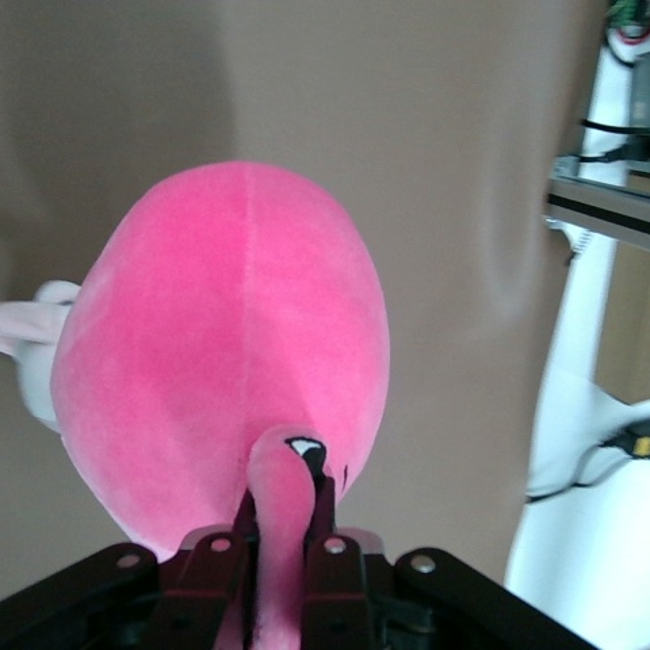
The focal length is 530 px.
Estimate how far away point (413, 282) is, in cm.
57.3
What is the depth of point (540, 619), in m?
0.093
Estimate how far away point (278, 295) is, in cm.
18.0
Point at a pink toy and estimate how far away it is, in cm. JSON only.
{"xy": [222, 337], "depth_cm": 17.2}
